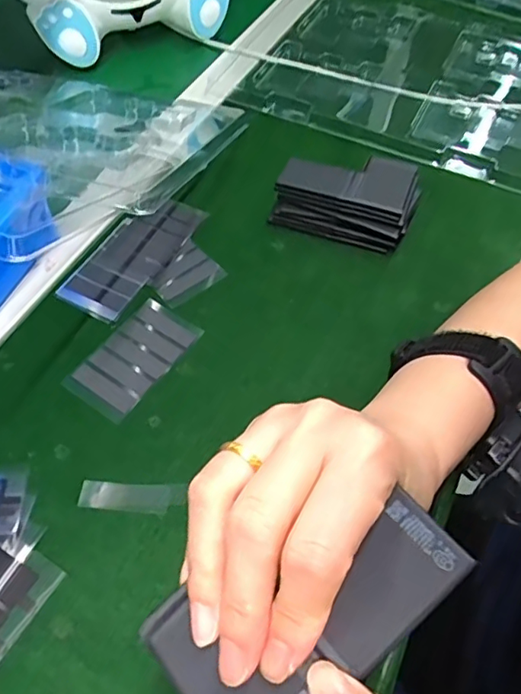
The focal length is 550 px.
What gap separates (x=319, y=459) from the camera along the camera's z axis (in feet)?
0.577

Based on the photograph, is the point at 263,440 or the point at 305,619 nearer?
the point at 305,619

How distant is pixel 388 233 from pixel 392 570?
29.2cm

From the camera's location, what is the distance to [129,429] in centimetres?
34.2

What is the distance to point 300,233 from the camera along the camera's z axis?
442 mm

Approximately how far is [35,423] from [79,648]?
0.133 meters

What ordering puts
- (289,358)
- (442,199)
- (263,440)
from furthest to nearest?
(442,199), (289,358), (263,440)

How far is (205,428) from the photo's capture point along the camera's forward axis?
0.340 meters

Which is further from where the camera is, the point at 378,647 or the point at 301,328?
the point at 301,328

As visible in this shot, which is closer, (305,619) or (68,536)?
(305,619)

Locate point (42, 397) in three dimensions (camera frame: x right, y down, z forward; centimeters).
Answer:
(-13.9, 3.2, 35.3)

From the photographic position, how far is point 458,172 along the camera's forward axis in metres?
0.505

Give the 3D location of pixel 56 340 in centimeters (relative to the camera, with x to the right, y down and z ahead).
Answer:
(-14.0, -0.4, 38.1)

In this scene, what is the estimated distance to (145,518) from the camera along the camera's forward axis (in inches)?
12.21

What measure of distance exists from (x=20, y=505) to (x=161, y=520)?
8.0 centimetres

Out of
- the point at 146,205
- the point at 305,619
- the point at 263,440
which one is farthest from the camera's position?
the point at 146,205

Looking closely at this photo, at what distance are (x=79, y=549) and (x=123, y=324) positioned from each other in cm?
15.2

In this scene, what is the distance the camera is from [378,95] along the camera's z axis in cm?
61.6

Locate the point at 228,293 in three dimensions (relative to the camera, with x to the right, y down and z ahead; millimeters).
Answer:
(-24, -40, 409)

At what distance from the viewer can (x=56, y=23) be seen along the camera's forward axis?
21.03 inches

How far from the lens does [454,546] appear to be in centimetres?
17.0

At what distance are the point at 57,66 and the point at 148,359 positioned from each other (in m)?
0.398

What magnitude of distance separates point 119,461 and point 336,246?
9.05 inches
